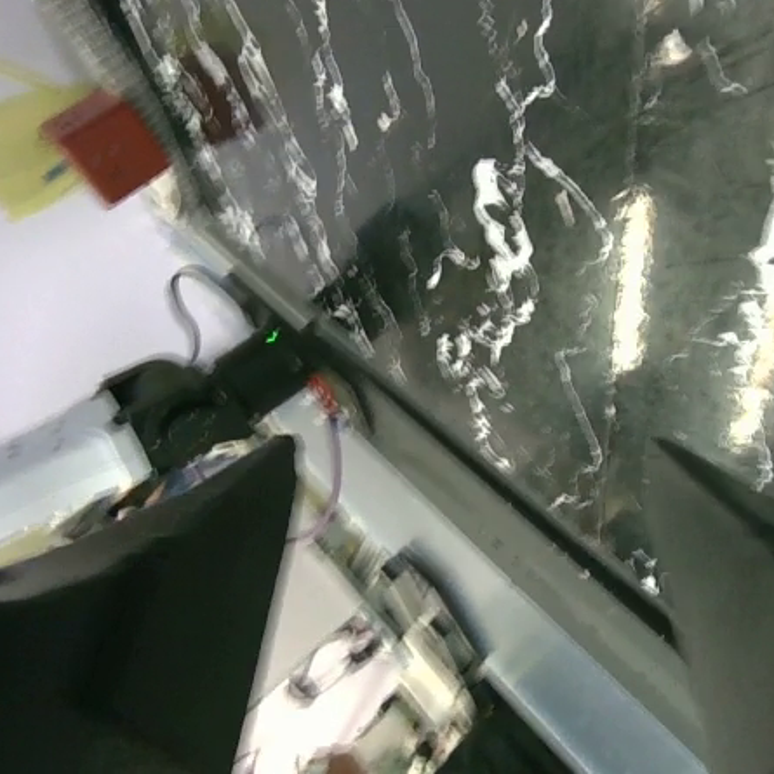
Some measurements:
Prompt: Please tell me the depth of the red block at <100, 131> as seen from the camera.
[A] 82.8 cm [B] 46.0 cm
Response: B

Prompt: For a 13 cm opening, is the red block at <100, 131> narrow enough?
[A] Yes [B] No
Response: A

